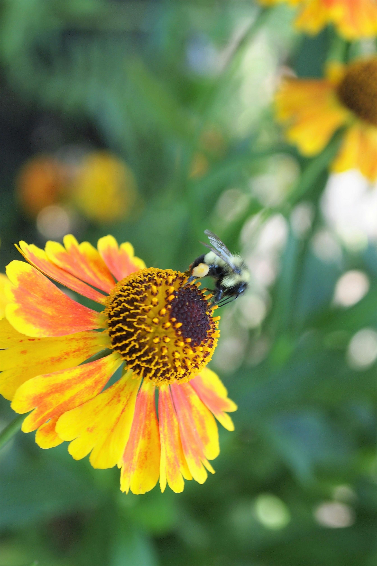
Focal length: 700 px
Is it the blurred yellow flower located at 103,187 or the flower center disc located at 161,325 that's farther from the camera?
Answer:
The blurred yellow flower.
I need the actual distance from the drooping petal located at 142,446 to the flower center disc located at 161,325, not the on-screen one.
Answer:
19 mm.
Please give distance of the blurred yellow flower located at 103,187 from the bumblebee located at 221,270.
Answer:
180 mm.
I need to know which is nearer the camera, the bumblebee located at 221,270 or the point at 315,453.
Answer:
The bumblebee located at 221,270.
